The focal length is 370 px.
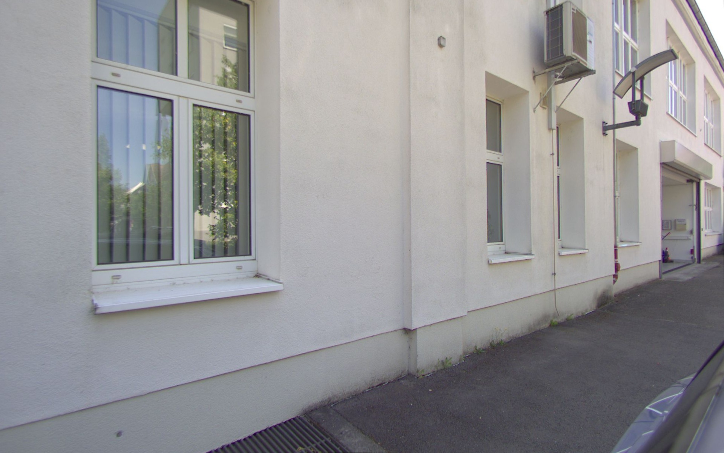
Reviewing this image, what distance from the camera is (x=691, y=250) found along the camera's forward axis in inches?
584

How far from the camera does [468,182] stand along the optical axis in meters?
4.35

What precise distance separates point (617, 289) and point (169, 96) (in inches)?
355

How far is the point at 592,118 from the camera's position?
676 cm

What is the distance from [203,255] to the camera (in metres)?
3.28

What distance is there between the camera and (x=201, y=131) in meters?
3.29

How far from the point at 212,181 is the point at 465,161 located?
275cm

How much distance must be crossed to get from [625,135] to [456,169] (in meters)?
6.74

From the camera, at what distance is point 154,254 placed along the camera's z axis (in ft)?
9.87

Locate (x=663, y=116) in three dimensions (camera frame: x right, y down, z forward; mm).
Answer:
(8754, -2903, 10683)

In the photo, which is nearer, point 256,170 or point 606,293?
point 256,170

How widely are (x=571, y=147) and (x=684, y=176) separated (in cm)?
1121

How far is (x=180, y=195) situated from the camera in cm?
270

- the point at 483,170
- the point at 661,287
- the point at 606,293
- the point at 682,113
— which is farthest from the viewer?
the point at 682,113

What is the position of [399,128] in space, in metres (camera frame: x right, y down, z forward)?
(0.41, -0.89, 3.67)

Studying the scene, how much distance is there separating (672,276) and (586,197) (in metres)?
6.48

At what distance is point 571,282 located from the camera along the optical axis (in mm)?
6153

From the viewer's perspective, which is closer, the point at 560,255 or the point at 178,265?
the point at 178,265

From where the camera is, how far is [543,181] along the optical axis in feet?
18.2

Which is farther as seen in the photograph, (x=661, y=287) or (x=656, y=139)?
(x=656, y=139)

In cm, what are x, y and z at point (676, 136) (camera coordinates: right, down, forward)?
(997, -258, 1168)

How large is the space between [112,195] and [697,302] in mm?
9574

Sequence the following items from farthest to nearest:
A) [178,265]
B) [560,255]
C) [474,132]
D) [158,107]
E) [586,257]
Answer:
1. [586,257]
2. [560,255]
3. [474,132]
4. [158,107]
5. [178,265]
